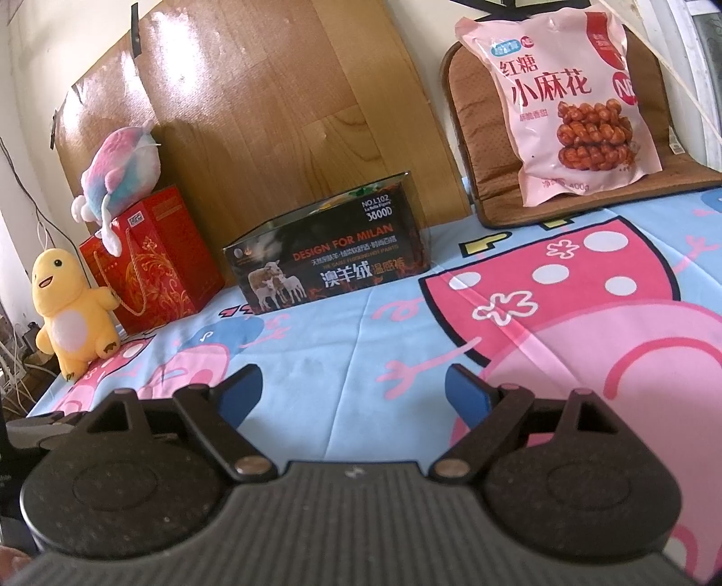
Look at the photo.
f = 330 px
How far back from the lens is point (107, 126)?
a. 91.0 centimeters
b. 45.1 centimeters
b
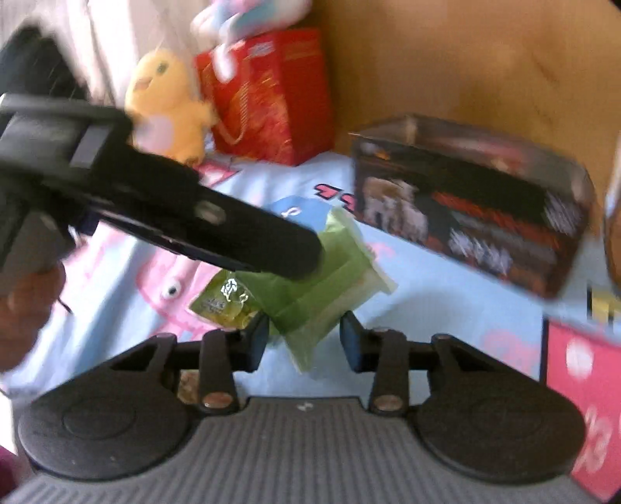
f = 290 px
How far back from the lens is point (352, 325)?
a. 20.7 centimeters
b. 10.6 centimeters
b
